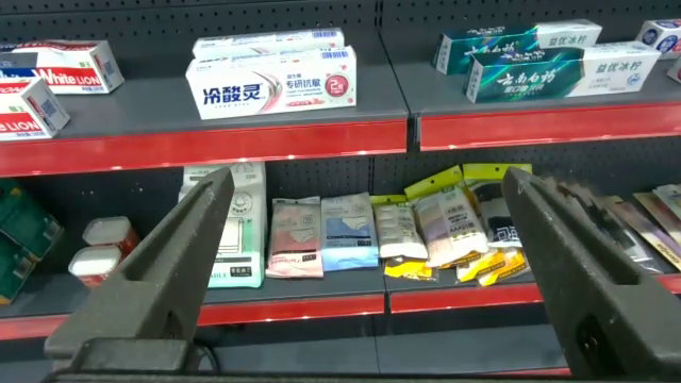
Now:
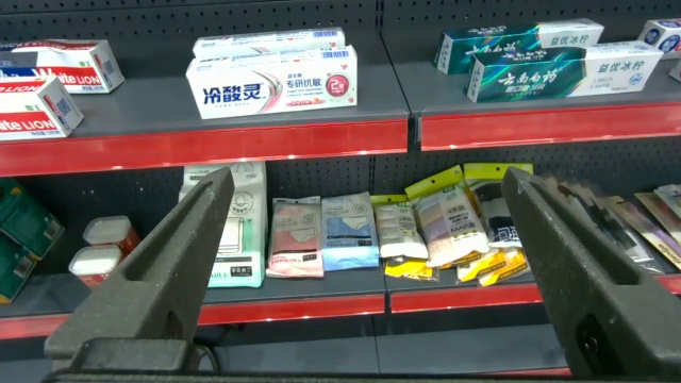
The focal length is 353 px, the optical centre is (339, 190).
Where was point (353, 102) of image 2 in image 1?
[353, 102]
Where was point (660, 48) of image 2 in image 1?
[657, 48]
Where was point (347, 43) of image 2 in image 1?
[346, 43]
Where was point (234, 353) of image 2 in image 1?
[234, 354]
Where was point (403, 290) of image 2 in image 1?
[403, 291]
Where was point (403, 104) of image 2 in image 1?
[402, 105]
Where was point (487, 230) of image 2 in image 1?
[487, 230]
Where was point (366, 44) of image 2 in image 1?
[365, 44]
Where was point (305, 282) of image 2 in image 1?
[305, 282]
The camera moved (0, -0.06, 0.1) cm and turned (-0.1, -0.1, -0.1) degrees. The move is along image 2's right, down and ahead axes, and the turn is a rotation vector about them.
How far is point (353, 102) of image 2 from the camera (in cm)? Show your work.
In image 1: (353, 102)
Lens distortion: small
Corrected for the turn = (353, 102) rotated by (0.1, 0.1, 0.1) degrees = (354, 101)
Parallax in x = 354 - 353 = 1 px, too small to triangulate
Depth by eye ≈ 42.0 cm
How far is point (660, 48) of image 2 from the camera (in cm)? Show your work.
In image 1: (657, 48)
Lens distortion: small
Corrected for the turn = (657, 48) rotated by (0.1, 0.1, 0.1) degrees = (659, 48)
Parallax in x = 659 - 660 = -1 px, too small to triangulate
Depth by eye ≈ 49.8 cm
